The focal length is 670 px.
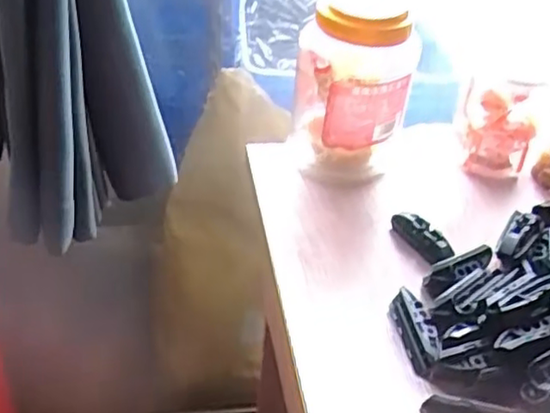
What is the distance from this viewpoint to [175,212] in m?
1.143

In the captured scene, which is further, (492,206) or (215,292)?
(215,292)

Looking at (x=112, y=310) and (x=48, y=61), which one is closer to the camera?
(x=48, y=61)

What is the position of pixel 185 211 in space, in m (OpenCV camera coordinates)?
(-0.152, 0.008, 1.135)

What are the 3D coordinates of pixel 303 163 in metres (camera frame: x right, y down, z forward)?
(0.029, -0.045, 0.683)

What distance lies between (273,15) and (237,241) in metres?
0.542

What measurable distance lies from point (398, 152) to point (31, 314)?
0.790m

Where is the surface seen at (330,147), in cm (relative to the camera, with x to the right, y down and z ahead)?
(5.4, -5.6, 63.6)

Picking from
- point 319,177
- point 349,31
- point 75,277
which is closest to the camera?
point 349,31

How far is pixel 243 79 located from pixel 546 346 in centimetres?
67.3

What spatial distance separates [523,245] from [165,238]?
737 mm

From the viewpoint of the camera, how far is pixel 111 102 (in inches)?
30.04

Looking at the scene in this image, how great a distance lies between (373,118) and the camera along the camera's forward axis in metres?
0.605

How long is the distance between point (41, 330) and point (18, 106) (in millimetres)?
457

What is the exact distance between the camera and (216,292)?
46.67 inches

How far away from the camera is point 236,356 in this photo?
3.965 feet

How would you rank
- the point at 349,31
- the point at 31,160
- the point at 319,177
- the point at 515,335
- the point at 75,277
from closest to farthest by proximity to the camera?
the point at 515,335
the point at 349,31
the point at 319,177
the point at 31,160
the point at 75,277

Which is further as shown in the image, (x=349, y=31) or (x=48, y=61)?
(x=48, y=61)

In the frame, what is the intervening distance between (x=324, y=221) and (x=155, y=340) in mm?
711

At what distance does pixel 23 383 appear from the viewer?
120.6 cm

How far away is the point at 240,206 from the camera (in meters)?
1.120

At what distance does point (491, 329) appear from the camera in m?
0.471

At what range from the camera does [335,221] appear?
0.601 m
